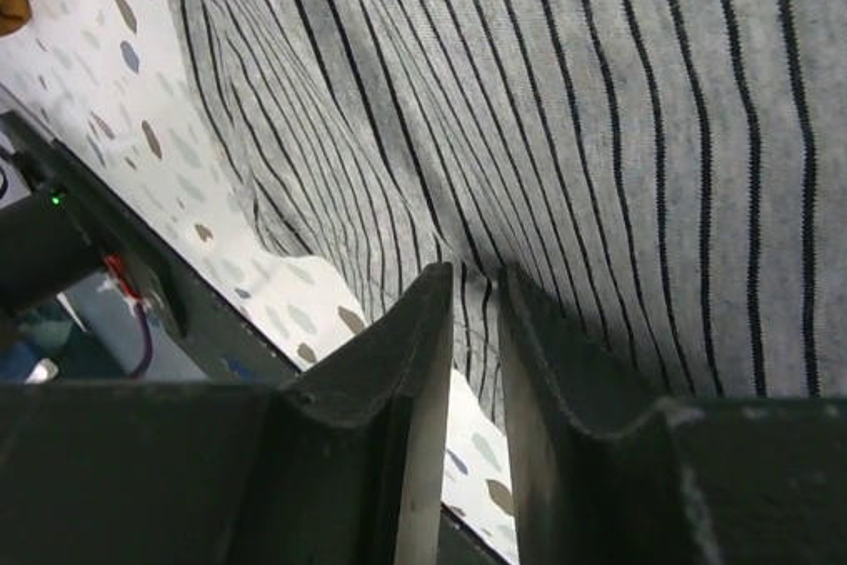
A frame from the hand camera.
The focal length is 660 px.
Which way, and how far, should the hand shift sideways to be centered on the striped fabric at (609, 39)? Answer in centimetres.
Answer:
1.9 centimetres right
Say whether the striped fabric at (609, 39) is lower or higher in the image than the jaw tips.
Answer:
higher
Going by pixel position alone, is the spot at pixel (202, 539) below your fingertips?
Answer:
yes
